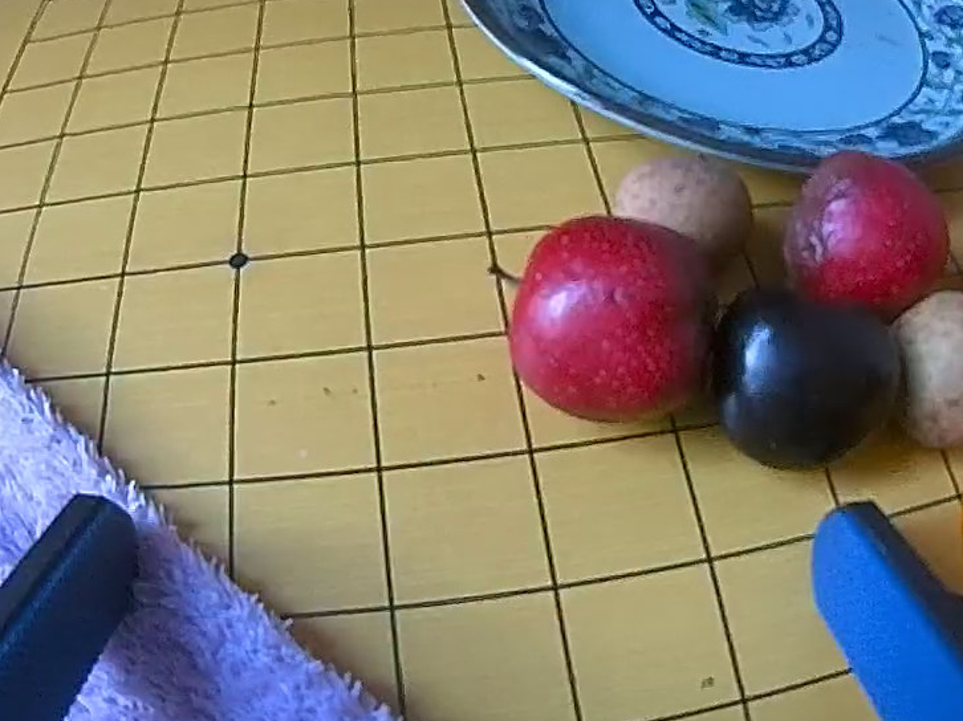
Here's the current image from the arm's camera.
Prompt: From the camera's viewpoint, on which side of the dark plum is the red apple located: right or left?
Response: left

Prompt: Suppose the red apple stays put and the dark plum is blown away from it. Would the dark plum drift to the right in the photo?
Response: yes

